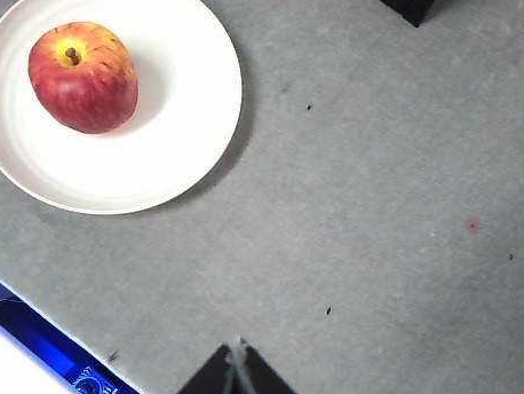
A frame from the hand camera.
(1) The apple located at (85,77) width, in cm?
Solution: Around 7 cm, I'd say.
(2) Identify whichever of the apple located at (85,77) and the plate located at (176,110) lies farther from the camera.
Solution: That would be the plate.
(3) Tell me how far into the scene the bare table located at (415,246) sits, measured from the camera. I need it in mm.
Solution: Roughly 398 mm from the viewpoint.
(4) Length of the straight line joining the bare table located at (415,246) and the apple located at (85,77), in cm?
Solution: ~27 cm
